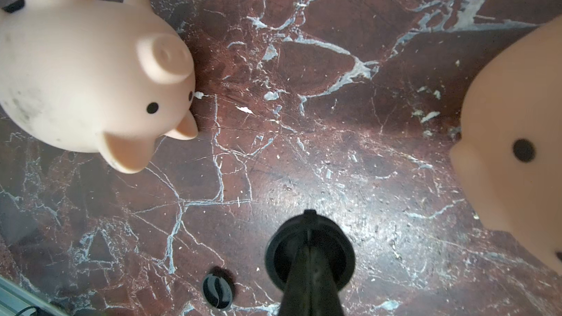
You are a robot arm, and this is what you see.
<question>Figure out whether the black plug lies left or right of the hand.</question>
<answer>left</answer>
<question>Which way is the darker peach pig, left or right of the gripper jaws?</question>
<answer>right</answer>
<question>Project the fingertip-to-black plug vector onto the approach axis: how long is it?</question>
<answer>7.3 cm</answer>
<question>In the gripper's frame of reference, is the darker peach pig up or down from the jaws' axis, and how much?</question>
<answer>4.9 cm up</answer>
<question>To have my jaws aim straight at the black plug, which way in my camera view: up or down?</question>
<answer>down</answer>
